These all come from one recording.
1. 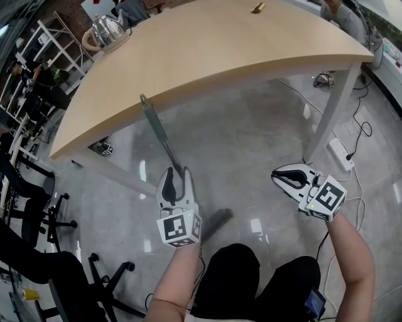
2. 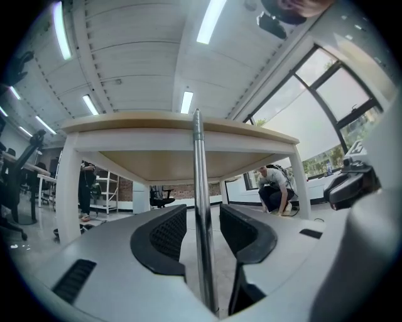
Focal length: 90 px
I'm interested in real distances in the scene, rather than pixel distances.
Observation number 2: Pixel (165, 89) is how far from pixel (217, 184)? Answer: 354.2 cm
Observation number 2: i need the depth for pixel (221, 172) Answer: 92.1 cm
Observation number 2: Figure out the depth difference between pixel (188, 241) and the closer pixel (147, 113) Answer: 71.8 cm
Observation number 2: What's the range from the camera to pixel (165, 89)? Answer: 188.8 cm
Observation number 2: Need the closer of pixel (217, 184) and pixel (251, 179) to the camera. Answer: pixel (251, 179)
